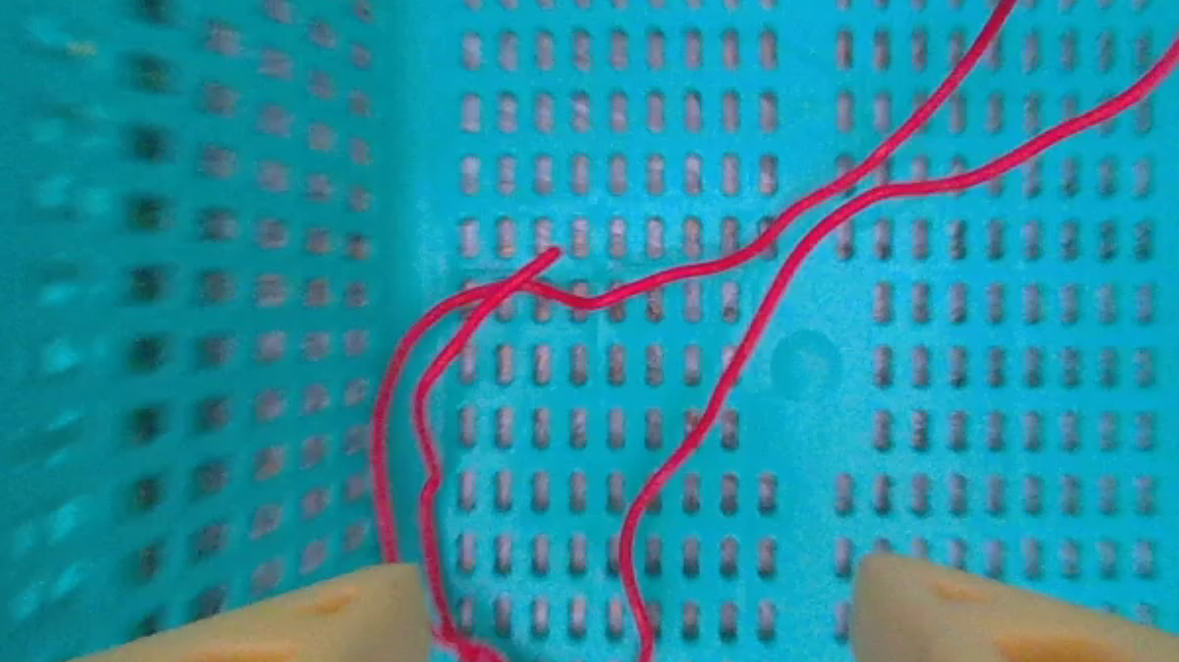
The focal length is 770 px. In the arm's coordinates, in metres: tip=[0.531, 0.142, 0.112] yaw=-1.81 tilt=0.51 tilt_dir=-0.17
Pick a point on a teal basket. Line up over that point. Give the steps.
Teal basket: at (325, 75)
Spot straight below the gripper: (651, 481)
Error right in the image ≈ -0.066 m
Error up in the image ≈ 0.088 m
Image right, in the arm's axes = (cos(yaw), sin(yaw)) = (cos(-1.81), sin(-1.81)) = (-0.237, -0.972)
Image up, in the arm's axes = (-sin(yaw), cos(yaw)) = (0.972, -0.237)
Move = error right · image right + error up · image up = -0.066 · (-0.237, -0.972) + 0.088 · (0.972, -0.237) = (0.101, 0.043) m
New position = tip + move = (0.531, 0.142) + (0.101, 0.043) = (0.632, 0.185) m
Length of the move = √(0.101² + 0.043²) = 0.110 m
Lined up already (within 0.02 m)? 0.110 ≥ 0.02, so no
